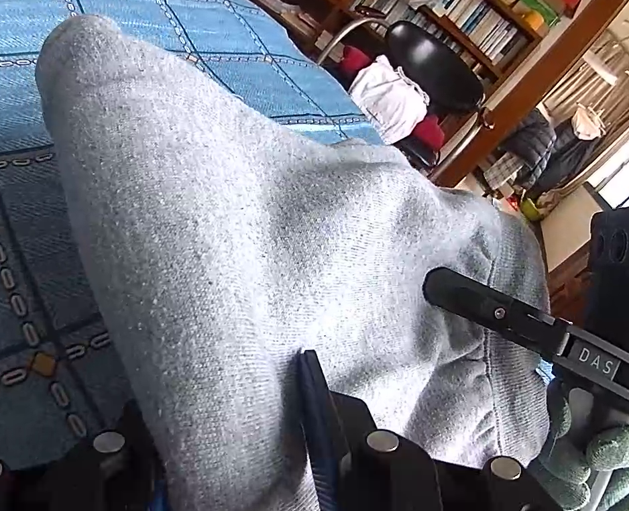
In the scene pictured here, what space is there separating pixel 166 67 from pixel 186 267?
8.0 cm

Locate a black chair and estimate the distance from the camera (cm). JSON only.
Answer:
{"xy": [432, 70], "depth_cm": 139.8}

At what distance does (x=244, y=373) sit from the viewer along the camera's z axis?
0.304 ft

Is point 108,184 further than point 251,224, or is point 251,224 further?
point 251,224

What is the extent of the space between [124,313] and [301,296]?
57 mm

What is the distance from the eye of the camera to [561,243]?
3.88 meters

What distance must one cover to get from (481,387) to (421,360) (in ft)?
0.14

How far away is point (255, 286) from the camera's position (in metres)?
0.11

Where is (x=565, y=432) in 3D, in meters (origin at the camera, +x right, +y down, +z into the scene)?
(0.156, 0.103, 0.199)

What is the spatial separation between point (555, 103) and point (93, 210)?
512.8 centimetres

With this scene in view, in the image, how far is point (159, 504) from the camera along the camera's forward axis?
0.07 m

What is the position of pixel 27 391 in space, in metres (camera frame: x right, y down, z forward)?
(-0.122, 0.060, 0.140)

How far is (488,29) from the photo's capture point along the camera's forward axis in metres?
1.57

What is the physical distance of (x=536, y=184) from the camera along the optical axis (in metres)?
4.02

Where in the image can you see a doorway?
(619, 97)

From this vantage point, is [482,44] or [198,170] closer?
[198,170]

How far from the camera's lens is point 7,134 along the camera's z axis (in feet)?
0.68

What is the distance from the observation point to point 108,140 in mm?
101

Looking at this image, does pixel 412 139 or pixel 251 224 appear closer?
pixel 251 224
